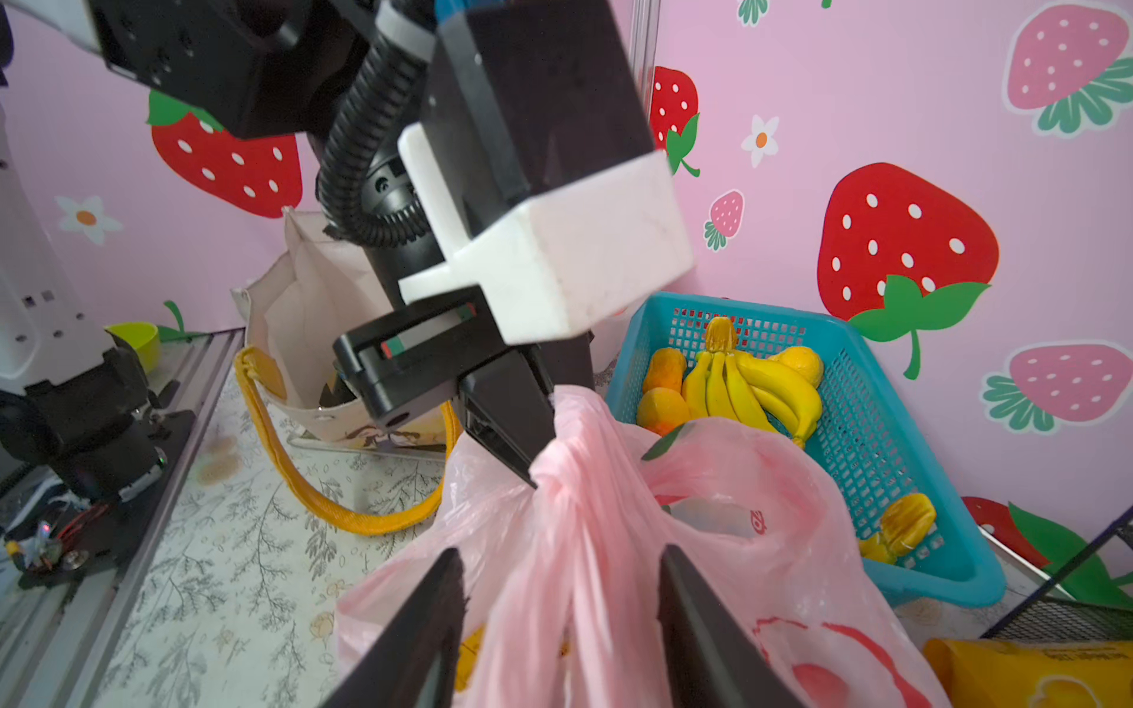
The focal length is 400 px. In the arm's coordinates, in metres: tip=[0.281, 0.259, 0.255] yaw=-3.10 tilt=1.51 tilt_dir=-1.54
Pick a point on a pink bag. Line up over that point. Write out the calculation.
Pink bag: at (560, 547)
Spot straight below the gripper: (555, 571)
Offset right in the image: about 0.001 m
Offset up in the image: about 0.001 m
Image right, in the arm's axes = (cos(yaw), sin(yaw)) = (cos(-3.10), sin(-3.10)) = (-0.999, -0.042)
Image up, in the arm's axes = (-sin(yaw), cos(yaw)) = (0.042, -0.999)
Move = offset right * image right + offset up * image up = 0.001 * (-0.999, -0.042) + 0.001 * (0.042, -0.999) = (-0.001, -0.001) m
Goal = tip + move = (0.281, 0.259) + (-0.001, -0.001) = (0.280, 0.258) m
Length of the move = sqrt((-0.001)^2 + (-0.001)^2) = 0.001 m
Already lined up (within 0.02 m)? 0.001 < 0.02, so yes
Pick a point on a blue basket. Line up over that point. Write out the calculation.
Blue basket: at (867, 446)
Spot straight below the gripper: (555, 571)
Offset right in the image: about 0.307 m
Offset up in the image: about 0.219 m
Image right, in the arm's axes = (cos(yaw), sin(yaw)) = (cos(-3.10), sin(-3.10)) = (-0.999, -0.042)
Image up, in the arm's axes = (-sin(yaw), cos(yaw)) = (0.042, -0.999)
Move = offset right * image right + offset up * image up = 0.307 * (-0.999, -0.042) + 0.219 * (0.042, -0.999) = (-0.297, -0.232) m
Goal = tip + move = (0.281, 0.259) + (-0.297, -0.232) = (-0.016, 0.027) m
Length of the move = sqrt((-0.297)^2 + (-0.232)^2) = 0.377 m
Already lined up (within 0.02 m)? 0.377 >= 0.02, so no
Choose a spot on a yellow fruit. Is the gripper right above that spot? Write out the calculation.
Yellow fruit: at (662, 409)
Spot straight below the gripper: (555, 571)
Offset right in the image: about 0.125 m
Offset up in the image: about 0.273 m
Image right, in the arm's axes = (cos(yaw), sin(yaw)) = (cos(-3.10), sin(-3.10)) = (-0.999, -0.042)
Image up, in the arm's axes = (-sin(yaw), cos(yaw)) = (0.042, -0.999)
Move = offset right * image right + offset up * image up = 0.125 * (-0.999, -0.042) + 0.273 * (0.042, -0.999) = (-0.113, -0.278) m
Goal = tip + move = (0.281, 0.259) + (-0.113, -0.278) = (0.168, -0.019) m
Length of the move = sqrt((-0.113)^2 + (-0.278)^2) = 0.300 m
Lined up (within 0.02 m)? 0.300 >= 0.02, so no
